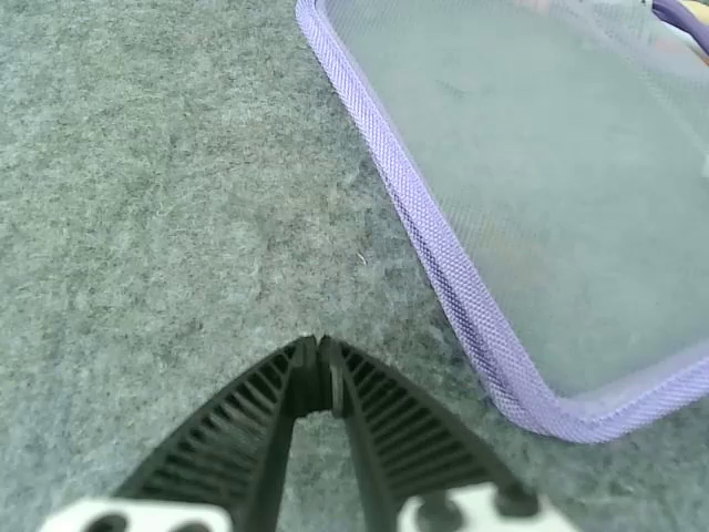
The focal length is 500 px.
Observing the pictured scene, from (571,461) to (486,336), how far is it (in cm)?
4.7

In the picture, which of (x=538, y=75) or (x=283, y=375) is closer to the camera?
(x=283, y=375)

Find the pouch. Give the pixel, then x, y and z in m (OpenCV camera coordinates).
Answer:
(533, 166), at (0.067, -0.037, 0.185)

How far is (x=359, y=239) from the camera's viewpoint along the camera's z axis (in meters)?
0.172

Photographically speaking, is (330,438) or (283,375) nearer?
(283,375)

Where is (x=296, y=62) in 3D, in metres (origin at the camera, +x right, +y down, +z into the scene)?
(-0.022, -0.080, 0.196)

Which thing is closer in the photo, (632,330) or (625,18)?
(632,330)

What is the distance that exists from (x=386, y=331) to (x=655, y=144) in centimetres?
12.8

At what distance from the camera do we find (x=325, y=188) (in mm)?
178

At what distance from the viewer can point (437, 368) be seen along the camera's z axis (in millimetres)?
155

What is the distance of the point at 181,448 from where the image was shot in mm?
88

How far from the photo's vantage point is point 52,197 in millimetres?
172

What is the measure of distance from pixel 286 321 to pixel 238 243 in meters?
0.032

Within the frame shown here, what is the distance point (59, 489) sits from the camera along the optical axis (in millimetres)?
142

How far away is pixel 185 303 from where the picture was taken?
0.161 meters

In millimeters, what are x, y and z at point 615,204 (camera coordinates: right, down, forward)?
(95, -23, 181)

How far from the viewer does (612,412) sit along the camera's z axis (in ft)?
0.478

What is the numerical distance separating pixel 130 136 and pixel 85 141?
1.5cm
